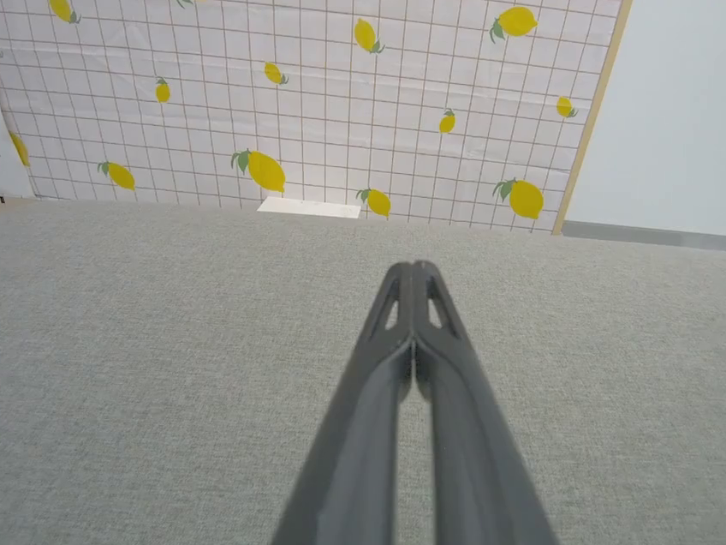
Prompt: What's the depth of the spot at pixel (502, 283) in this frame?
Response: It's about 36 centimeters away.

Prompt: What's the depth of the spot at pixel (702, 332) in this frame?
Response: It's about 31 centimeters away.

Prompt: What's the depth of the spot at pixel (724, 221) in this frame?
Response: It's about 108 centimeters away.

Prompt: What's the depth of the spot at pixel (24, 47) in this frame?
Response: It's about 86 centimeters away.

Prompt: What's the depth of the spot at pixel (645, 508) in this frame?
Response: It's about 20 centimeters away.

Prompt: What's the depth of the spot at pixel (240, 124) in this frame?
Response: It's about 92 centimeters away.

